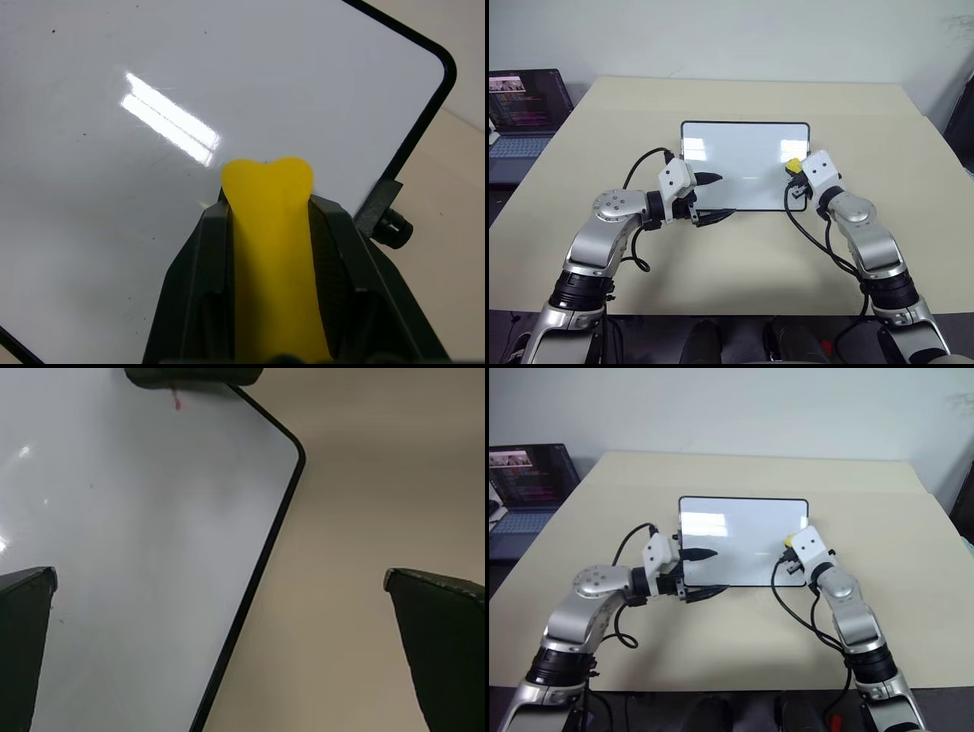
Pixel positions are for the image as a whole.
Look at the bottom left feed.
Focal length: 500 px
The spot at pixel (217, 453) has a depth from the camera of 24.2 centimeters.
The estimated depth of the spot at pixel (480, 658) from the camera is 7.8 centimeters.
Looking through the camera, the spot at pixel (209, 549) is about 22.4 centimeters away.
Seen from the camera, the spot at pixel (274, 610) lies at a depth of 21.7 centimeters.
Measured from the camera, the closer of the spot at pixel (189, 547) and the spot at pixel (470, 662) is the spot at pixel (470, 662).
